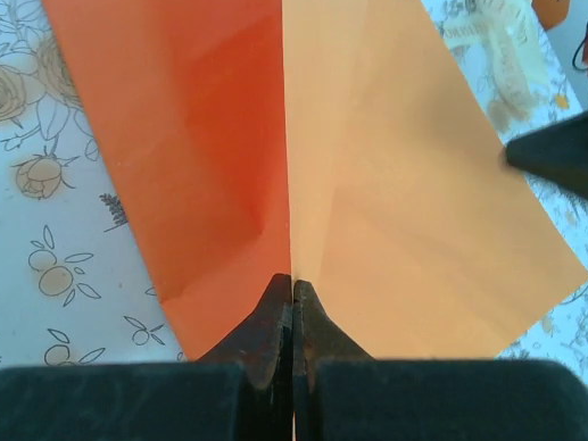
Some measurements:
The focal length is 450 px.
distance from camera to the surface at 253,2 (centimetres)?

23.2

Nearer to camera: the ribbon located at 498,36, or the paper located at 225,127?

paper

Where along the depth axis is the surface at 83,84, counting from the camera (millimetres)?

203

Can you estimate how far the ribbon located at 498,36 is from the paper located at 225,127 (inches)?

13.0

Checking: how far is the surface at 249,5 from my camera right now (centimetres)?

23.2

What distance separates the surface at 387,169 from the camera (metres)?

0.276

